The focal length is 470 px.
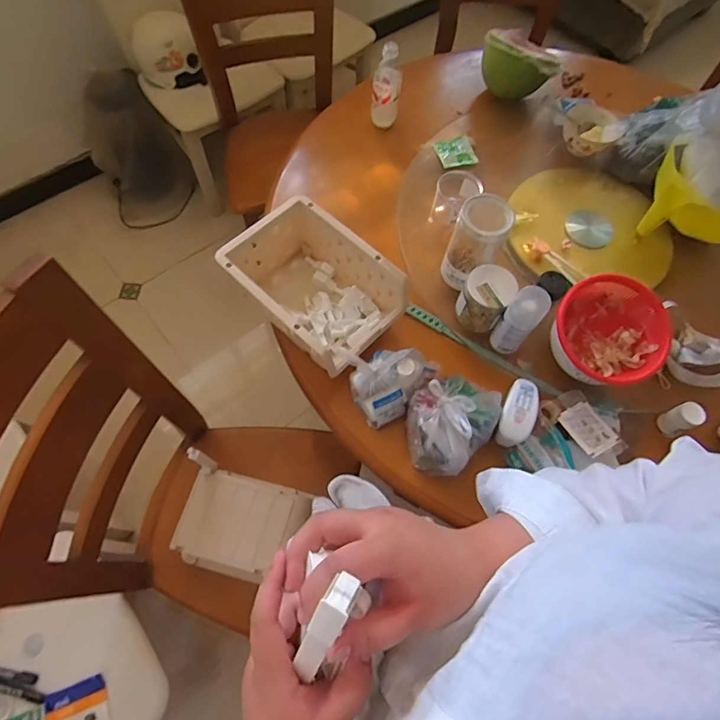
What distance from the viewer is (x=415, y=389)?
74.1 cm

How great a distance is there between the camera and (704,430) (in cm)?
73.4

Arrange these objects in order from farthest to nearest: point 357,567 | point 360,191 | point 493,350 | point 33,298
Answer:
point 360,191 → point 493,350 → point 33,298 → point 357,567

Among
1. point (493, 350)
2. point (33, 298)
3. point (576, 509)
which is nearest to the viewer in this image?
point (576, 509)

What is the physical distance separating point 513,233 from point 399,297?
0.305 m

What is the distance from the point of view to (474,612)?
32.3cm

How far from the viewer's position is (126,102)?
1628mm

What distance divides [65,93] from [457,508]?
6.484ft

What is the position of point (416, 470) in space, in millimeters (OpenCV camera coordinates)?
(89, 176, 740)

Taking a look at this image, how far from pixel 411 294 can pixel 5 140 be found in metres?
1.816

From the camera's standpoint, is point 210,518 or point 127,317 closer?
point 210,518

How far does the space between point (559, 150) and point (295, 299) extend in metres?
0.709

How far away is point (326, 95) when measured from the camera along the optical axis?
4.961 ft

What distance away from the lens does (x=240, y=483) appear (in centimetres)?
93.1

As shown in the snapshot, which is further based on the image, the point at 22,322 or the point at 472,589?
the point at 22,322

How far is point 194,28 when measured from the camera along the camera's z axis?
4.263ft

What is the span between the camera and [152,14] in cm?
147.6

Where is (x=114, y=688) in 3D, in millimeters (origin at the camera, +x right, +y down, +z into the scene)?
(-465, 622, 880)

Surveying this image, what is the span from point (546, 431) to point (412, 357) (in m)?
0.247

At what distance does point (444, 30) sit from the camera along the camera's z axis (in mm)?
1710

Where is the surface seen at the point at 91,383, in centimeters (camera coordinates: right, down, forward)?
(-44.9, 3.9, 77.3)

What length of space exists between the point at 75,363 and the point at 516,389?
27.79 inches

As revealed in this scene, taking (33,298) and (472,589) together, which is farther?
(33,298)
